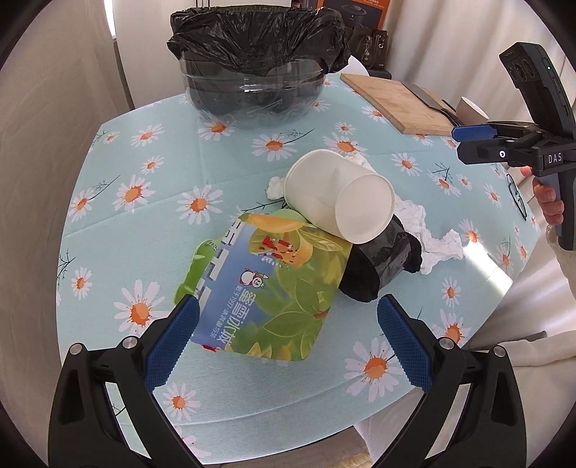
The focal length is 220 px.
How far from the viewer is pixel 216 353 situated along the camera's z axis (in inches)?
6.40

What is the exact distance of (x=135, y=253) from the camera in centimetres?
19.8

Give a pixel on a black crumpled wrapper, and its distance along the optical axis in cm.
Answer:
(382,266), 15.7 cm

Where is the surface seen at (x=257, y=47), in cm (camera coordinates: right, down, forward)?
(-3.3, -20.5, 17.9)

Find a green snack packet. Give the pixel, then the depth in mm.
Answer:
(274, 288), 130 mm

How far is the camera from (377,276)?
6.17 inches

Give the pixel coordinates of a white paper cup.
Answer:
[338,194]

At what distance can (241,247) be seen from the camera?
0.143 m

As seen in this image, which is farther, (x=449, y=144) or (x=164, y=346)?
(x=449, y=144)

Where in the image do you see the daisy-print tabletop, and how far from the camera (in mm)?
[144,202], 230 mm

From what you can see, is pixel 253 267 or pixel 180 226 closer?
pixel 253 267

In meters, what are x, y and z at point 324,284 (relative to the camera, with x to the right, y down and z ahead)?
(0.025, 0.034, 0.143)

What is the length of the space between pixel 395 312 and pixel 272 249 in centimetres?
8.7

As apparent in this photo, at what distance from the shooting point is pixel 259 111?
28.1 cm

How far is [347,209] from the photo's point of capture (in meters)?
0.146

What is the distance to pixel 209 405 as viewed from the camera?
0.451 feet

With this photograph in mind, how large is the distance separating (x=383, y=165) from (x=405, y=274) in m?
0.167

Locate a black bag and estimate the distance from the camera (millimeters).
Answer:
(257, 54), 187 millimeters

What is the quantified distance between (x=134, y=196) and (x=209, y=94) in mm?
168

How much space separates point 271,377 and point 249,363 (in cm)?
2.2

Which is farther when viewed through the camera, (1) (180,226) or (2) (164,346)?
(1) (180,226)

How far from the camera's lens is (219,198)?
0.785 feet
